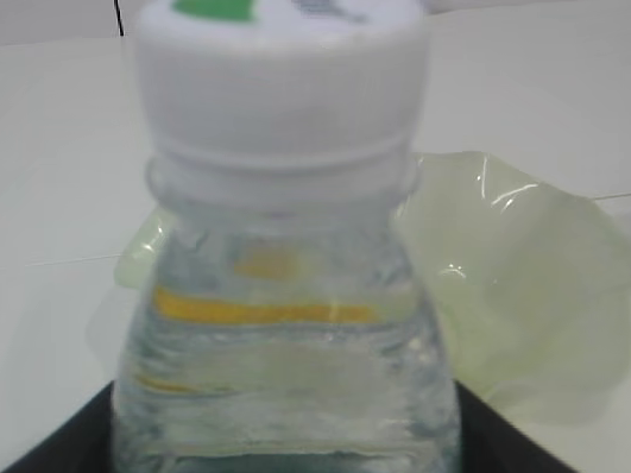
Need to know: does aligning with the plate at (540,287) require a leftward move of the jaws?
no
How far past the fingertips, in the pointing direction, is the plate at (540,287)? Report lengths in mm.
149 millimeters
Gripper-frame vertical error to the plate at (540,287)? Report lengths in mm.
down 34 millimeters
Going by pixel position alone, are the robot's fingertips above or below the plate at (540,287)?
below
